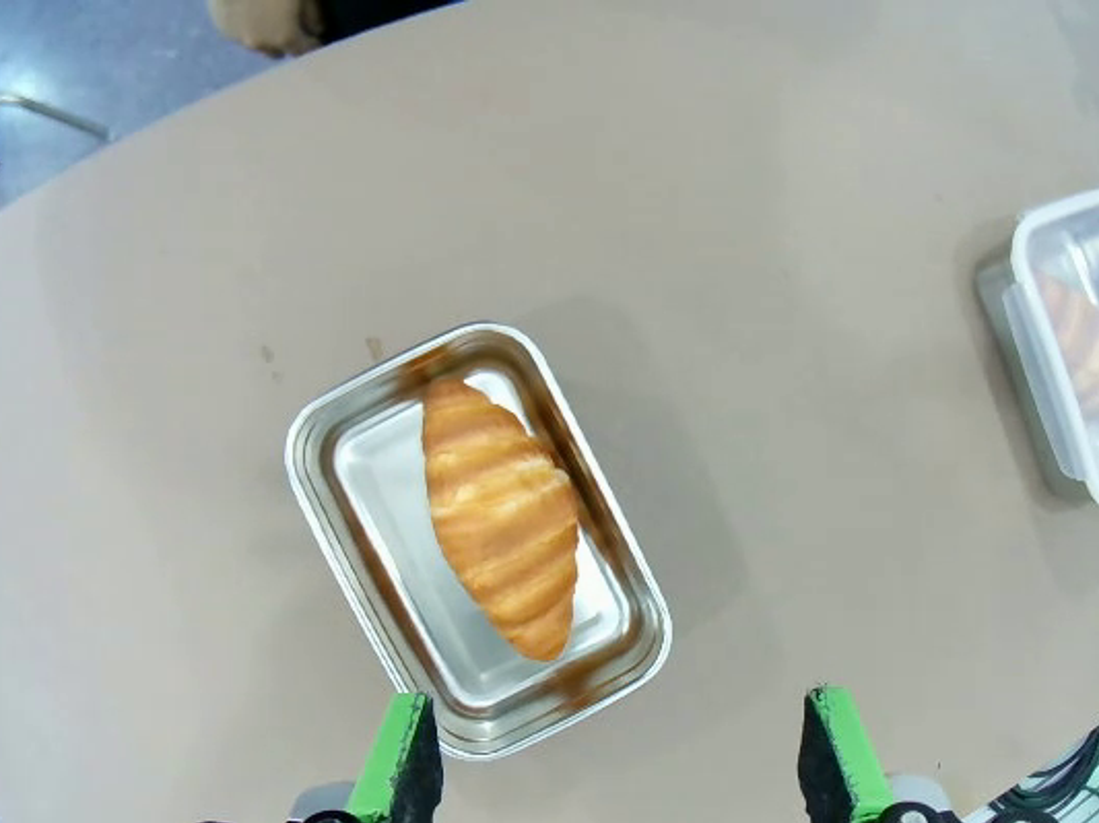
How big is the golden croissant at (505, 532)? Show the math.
Actual span ≈ 12.1 cm
Edges: (495, 403), (516, 651)
Apparent span = √((516 - 495)² + (651 - 403)²) = 249 px
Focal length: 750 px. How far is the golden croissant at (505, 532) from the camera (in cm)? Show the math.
Depth = focal length × actual span / apparent span = 750 × 12.1 / 249 = 36.4 cm
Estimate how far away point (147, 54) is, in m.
1.102
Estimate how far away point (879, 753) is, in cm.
41.1
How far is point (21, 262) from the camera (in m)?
0.337
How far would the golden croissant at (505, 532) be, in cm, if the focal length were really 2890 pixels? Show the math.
Depth = focal length × actual span / apparent span = 2890 × 12.1 / 249 = 140.4 cm
